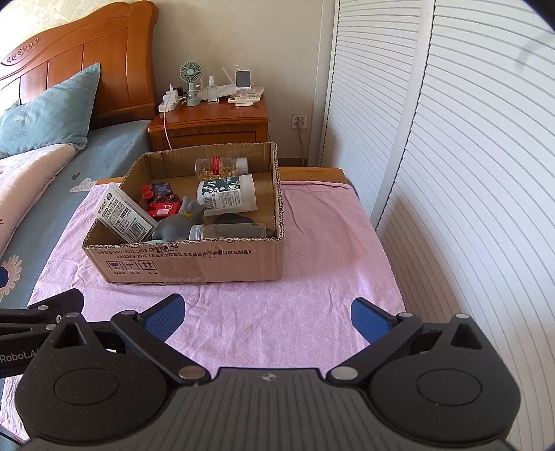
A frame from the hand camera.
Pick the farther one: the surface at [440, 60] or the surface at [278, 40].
The surface at [278, 40]
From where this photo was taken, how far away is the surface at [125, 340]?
2.8 inches
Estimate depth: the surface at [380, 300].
11.8 inches
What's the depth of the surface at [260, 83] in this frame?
44.7 inches
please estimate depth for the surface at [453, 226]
15.9 inches
